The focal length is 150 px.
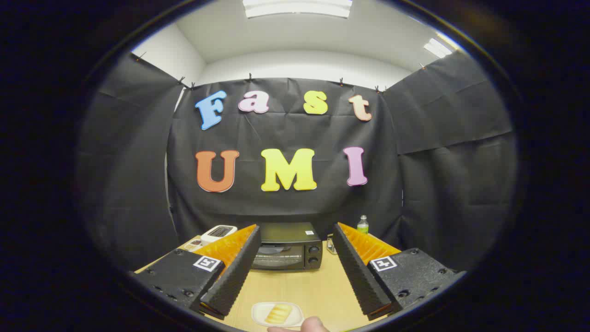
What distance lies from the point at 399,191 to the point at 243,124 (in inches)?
50.55

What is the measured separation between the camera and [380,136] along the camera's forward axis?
40.00 inches

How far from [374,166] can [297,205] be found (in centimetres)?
63.5

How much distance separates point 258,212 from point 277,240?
0.406 m

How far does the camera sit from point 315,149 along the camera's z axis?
0.996 m

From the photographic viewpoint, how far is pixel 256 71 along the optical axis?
1121 mm

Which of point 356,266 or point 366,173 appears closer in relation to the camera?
point 356,266

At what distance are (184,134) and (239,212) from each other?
77.7 cm

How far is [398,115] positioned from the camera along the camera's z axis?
3.080 feet

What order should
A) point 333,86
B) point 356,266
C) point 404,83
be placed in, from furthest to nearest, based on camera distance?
1. point 333,86
2. point 404,83
3. point 356,266

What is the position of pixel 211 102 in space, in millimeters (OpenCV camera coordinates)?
(-713, -613, 928)

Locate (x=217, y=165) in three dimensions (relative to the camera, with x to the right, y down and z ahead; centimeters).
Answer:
(-53.0, -2.0, 86.3)

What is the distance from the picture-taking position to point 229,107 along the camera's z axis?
0.950 metres

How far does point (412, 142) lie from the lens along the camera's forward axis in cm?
82.8

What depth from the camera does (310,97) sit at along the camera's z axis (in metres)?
1.053

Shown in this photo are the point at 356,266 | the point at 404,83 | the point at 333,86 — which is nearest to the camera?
the point at 356,266

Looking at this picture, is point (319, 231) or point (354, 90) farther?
point (354, 90)

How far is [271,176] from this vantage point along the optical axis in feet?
2.992

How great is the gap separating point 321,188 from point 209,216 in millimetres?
767

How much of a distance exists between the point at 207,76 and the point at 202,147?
1098 millimetres

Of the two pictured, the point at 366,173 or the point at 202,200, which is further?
the point at 366,173

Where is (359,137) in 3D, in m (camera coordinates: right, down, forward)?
(0.448, -0.266, 1.015)

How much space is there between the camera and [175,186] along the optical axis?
75.4cm
